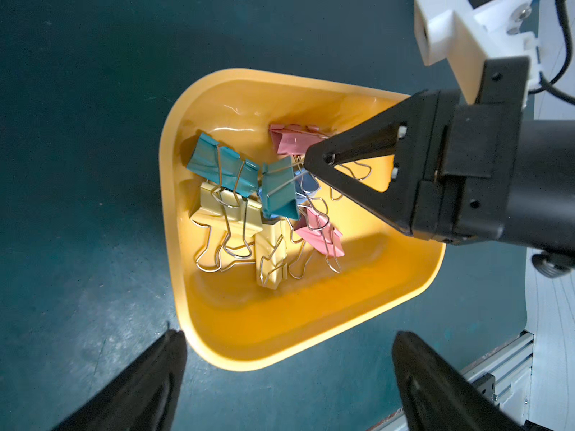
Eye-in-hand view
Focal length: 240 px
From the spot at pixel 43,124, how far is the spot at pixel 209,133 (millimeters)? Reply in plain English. Approximately 93 millimetres.
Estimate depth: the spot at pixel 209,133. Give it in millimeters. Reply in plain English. Looks like 181 millimetres.
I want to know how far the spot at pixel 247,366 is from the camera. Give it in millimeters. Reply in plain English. Looks like 140 millimetres.
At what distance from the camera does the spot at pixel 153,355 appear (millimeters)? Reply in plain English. I'd say 82 millimetres.
